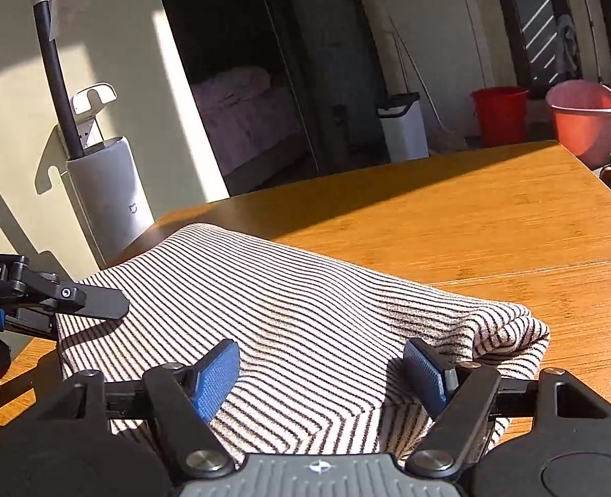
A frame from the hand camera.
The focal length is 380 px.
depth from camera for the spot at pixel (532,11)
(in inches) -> The camera is 63.3 in from the spot at pixel (532,11).
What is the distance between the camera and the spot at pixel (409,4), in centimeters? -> I'd say 188.2 cm.
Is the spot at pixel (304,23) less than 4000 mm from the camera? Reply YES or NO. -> YES
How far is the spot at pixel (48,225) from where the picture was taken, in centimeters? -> Somewhere near 65.3 cm.
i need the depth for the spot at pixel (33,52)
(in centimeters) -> It's 56.6 cm away.
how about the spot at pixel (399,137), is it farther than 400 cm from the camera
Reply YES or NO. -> NO
